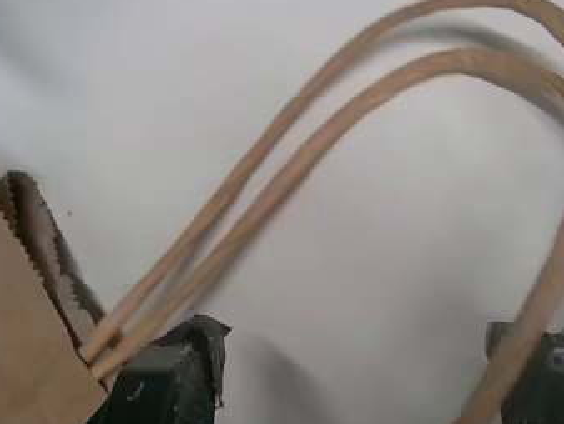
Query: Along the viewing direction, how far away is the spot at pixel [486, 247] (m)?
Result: 0.107 meters
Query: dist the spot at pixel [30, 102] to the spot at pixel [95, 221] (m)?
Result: 0.042 meters
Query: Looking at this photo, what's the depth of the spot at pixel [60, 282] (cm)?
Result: 14.0 centimeters
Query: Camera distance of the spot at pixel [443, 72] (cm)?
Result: 12.0 centimeters
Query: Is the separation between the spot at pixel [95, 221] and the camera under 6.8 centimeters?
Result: no
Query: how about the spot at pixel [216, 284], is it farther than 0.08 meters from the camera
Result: yes
